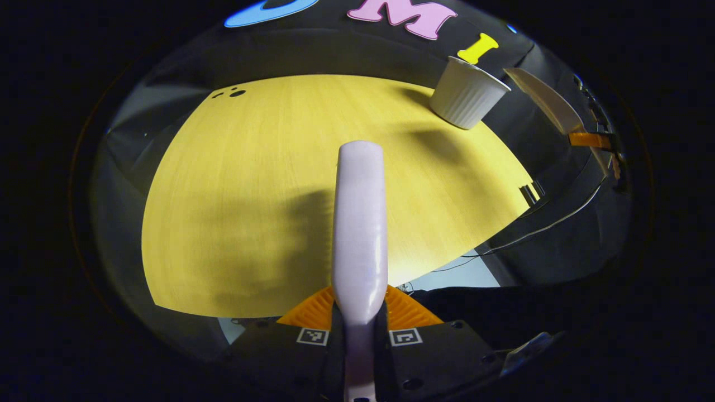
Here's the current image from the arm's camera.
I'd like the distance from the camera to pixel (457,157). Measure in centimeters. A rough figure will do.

About 35 centimeters from the camera.

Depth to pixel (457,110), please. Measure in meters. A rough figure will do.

0.38 meters or so.

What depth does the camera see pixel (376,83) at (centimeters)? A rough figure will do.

It's roughly 49 centimeters from the lens.

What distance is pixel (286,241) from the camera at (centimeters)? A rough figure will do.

The depth is 19 centimeters.

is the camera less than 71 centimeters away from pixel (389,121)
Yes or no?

yes

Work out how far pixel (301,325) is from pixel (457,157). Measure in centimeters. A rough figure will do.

Looks like 42 centimeters.

